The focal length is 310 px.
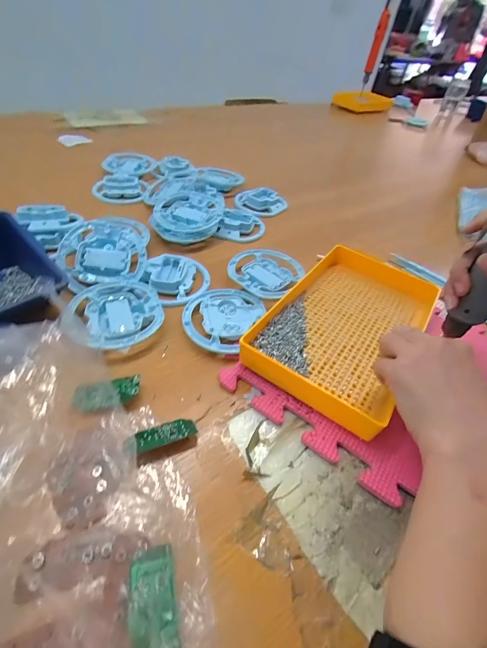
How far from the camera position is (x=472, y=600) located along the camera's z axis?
15.1 centimetres

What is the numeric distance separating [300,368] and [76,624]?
0.24 meters

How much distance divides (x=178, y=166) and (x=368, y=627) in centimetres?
73.1

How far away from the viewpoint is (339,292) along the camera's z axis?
0.41 meters

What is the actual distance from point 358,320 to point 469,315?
0.377 ft

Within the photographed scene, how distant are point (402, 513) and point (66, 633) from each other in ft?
0.79

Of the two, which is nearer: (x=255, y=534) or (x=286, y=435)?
(x=255, y=534)

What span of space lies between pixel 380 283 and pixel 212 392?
28.1cm

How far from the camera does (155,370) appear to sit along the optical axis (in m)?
0.32

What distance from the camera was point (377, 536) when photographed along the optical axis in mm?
239

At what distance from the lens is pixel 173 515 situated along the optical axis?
23.4 centimetres

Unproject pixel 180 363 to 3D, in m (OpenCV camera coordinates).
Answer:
(-0.067, 0.042, 0.332)

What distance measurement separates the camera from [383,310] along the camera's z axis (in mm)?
398

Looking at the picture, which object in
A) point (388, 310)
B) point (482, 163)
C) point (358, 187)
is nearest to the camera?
point (388, 310)

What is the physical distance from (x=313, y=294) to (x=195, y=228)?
8.07 inches

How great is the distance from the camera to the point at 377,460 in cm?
27.0

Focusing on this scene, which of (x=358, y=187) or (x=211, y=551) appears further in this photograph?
(x=358, y=187)

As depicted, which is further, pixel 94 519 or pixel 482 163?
pixel 482 163

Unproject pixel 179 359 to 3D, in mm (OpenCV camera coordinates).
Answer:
(-69, 39, 335)

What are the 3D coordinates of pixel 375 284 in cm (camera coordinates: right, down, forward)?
(18.3, -5.6, 43.1)

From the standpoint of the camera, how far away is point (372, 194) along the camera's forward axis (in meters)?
0.74

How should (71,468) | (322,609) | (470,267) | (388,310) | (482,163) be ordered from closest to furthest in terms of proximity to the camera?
(322,609), (71,468), (470,267), (388,310), (482,163)

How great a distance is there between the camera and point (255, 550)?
22.4 centimetres
